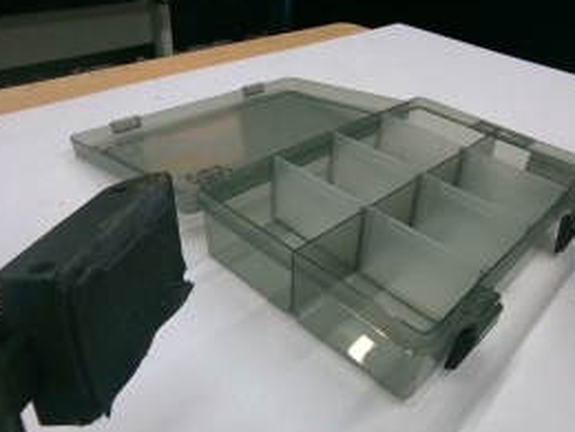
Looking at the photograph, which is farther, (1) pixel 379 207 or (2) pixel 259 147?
(2) pixel 259 147

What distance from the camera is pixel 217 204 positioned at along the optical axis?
0.223 meters

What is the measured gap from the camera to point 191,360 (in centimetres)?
20.4

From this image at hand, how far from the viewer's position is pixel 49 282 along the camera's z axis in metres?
0.066

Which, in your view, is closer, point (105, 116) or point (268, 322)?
point (268, 322)

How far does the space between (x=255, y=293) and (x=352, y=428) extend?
0.082m

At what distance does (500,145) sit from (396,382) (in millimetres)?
192

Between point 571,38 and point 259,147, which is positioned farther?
point 571,38

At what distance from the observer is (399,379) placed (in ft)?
0.602

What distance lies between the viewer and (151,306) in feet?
0.291

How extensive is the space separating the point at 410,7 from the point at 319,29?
1038 millimetres

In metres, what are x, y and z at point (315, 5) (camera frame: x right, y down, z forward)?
(0.130, -0.945, 2.159)

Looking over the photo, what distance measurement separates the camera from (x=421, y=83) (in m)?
0.492

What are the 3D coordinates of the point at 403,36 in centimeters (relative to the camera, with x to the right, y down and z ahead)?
(16.1, -24.7, 64.6)

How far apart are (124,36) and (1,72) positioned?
1.379ft

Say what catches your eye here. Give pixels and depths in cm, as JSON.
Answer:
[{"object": "compartment box", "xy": [399, 227], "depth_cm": 21.3}]

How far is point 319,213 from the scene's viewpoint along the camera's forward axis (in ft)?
0.830

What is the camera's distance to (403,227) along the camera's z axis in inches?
8.32
